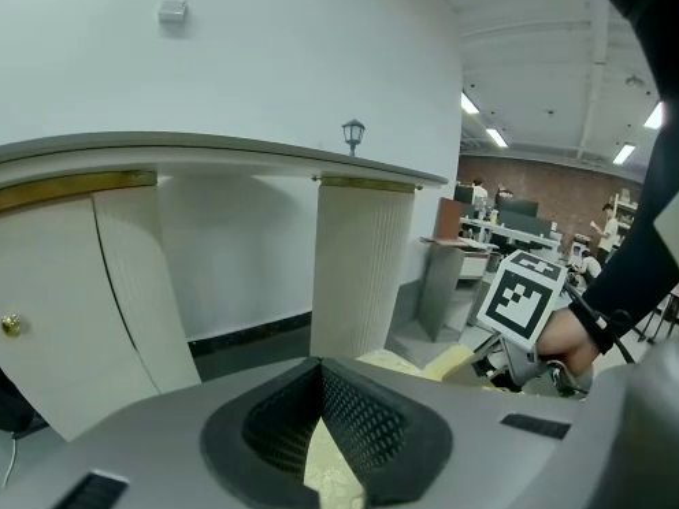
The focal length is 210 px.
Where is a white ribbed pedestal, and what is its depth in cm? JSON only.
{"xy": [362, 237], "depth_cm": 50.3}
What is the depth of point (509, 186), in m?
3.91
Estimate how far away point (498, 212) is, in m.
2.62
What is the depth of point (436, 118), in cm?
113.6
